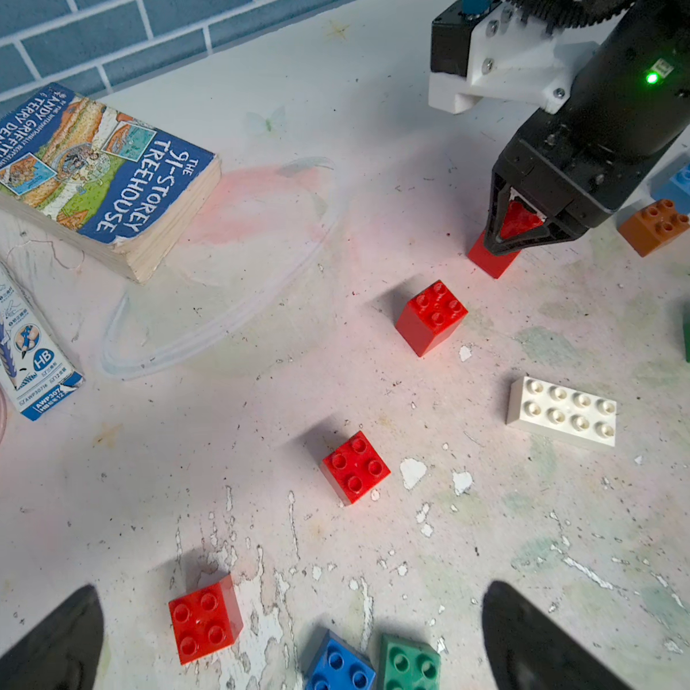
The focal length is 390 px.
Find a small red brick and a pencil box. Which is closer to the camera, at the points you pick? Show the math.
Small red brick: at (356, 468), depth ≈ 24.5 cm
Pencil box: at (37, 375), depth ≈ 29.9 cm
Depths: 24.5 < 29.9
Answer: small red brick
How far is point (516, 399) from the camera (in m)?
0.280
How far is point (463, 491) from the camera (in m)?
0.274
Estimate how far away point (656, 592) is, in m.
0.251
